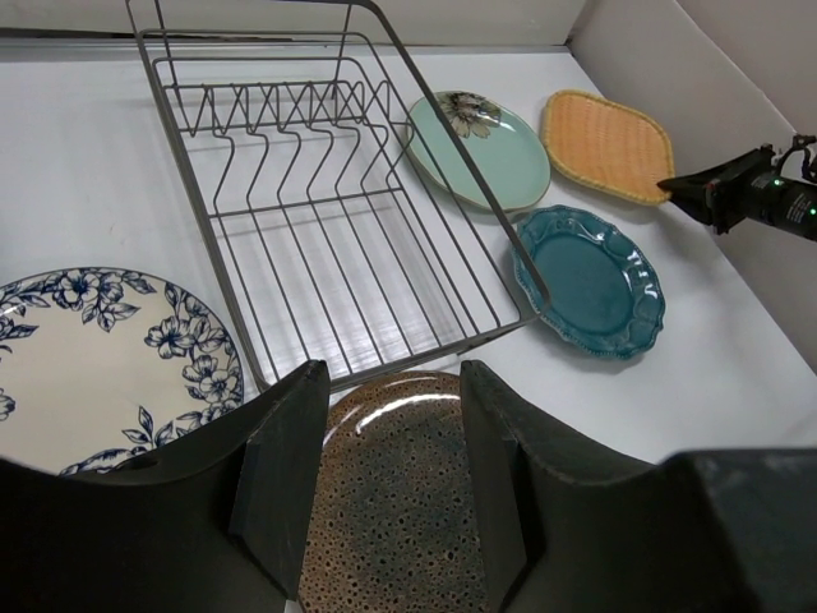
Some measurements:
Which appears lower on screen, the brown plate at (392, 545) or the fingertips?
the brown plate at (392, 545)
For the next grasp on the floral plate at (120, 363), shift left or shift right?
left
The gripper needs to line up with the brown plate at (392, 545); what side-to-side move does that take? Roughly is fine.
1 centimetre to the left
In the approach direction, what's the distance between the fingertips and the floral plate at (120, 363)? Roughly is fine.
13 centimetres
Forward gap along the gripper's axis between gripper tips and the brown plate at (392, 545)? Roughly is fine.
2 centimetres
